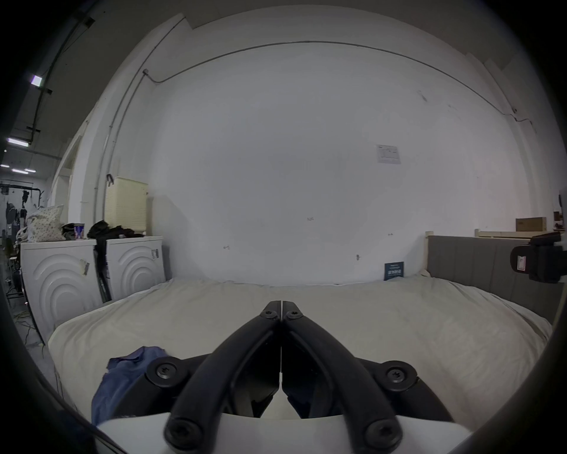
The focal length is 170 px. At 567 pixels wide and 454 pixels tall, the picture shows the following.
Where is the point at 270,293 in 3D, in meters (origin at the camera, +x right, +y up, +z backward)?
(-0.082, -0.393, -0.954)

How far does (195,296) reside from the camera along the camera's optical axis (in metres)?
0.820

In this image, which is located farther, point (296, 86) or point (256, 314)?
point (296, 86)

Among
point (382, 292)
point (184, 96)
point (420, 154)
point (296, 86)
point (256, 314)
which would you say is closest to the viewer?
point (256, 314)

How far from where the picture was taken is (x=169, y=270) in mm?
1332

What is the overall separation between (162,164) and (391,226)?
85.68 inches

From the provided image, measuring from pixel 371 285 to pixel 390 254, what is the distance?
12.08 inches

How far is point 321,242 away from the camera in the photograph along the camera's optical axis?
45.92 inches

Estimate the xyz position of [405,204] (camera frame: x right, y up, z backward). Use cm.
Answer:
(94.9, 18.2, -108.7)

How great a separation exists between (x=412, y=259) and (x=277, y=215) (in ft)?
3.732

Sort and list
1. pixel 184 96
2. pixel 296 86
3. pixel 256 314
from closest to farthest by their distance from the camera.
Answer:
pixel 256 314
pixel 296 86
pixel 184 96

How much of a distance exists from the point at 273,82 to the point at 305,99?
398 millimetres

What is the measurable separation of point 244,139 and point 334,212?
36.61 inches

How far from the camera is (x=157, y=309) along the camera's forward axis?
0.602 metres

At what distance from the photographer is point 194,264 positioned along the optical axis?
1.292 metres

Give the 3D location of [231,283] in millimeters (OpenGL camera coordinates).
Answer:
(-376, -395, -1122)

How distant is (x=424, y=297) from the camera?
2.047ft

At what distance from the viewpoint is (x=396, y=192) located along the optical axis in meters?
1.099

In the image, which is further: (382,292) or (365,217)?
(365,217)

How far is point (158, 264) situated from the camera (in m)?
1.140

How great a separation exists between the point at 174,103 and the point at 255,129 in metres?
1.282

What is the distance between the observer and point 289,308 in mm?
97

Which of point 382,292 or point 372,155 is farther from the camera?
point 372,155
